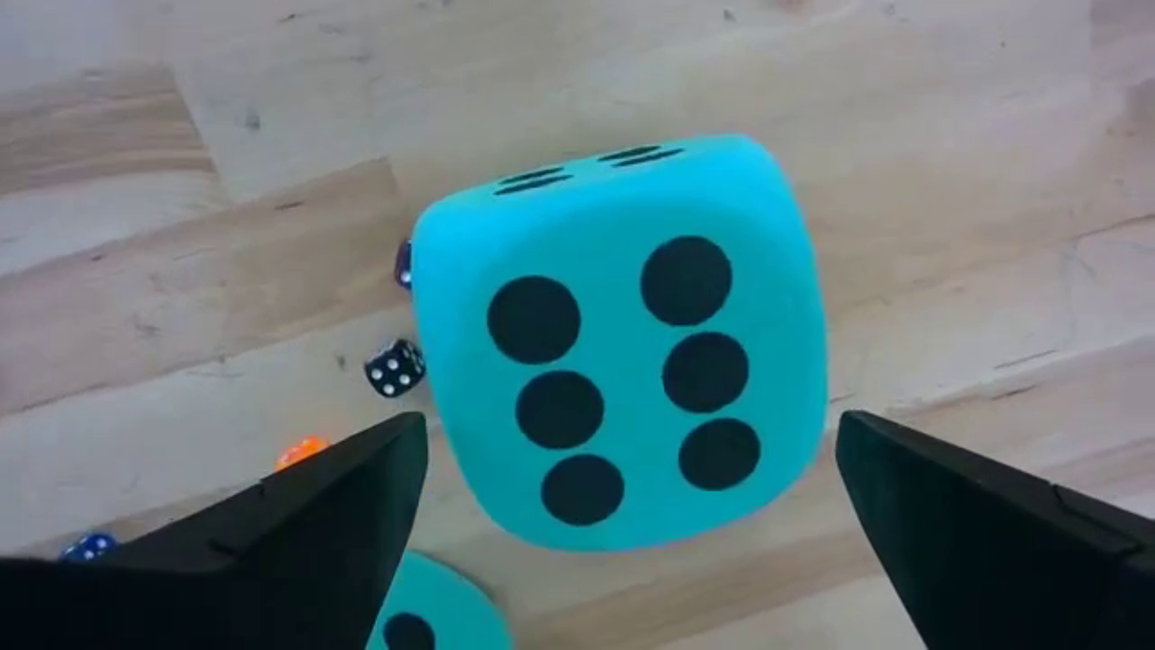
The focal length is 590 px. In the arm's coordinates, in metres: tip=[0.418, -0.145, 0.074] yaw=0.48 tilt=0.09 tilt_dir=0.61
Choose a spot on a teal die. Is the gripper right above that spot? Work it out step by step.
Teal die: pixel (614, 334)
Spot straight below the gripper: (633, 422)
Offset right in the image ≈ -0.004 m
Offset up in the image ≈ 0.018 m
Image right, in the arm's axes = (cos(yaw), sin(yaw)) = (cos(0.48), sin(0.48)) = (0.887, 0.462)
Image up, in the arm's axes = (-sin(yaw), cos(yaw)) = (-0.462, 0.887)
Move = offset right × image right + offset up × image up = -0.004 × (0.887, 0.462) + 0.018 × (-0.462, 0.887) = (-0.012, 0.014) m
New position = tip + move = (0.418, -0.145) + (-0.012, 0.014) = (0.406, -0.131) m
Distance to move = √((-0.012)² + 0.014²) = 0.018 m
Lined up (within 0.02 m)? 0.018 < 0.02, so yes
